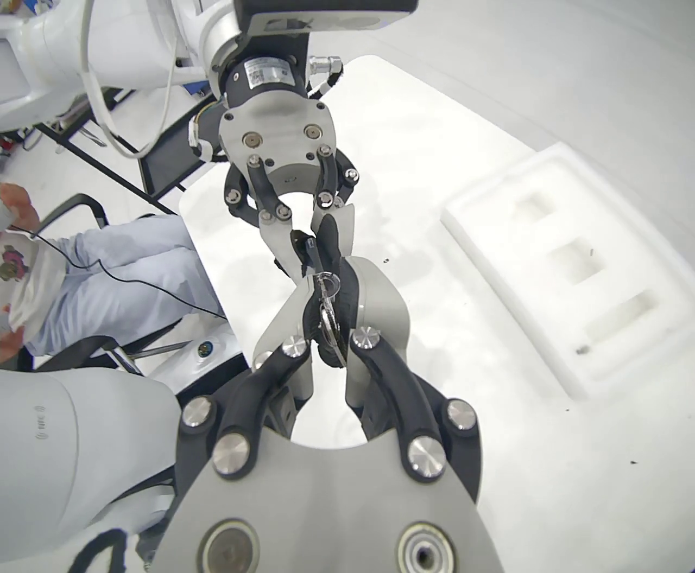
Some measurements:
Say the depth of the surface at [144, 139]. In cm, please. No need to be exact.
Somewhere near 186 centimetres.
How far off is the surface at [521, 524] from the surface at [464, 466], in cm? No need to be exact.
38 centimetres or so.
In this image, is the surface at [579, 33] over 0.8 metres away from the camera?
yes
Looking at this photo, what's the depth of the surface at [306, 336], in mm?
I'd say 101 millimetres.
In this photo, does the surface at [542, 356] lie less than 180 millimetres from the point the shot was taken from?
no
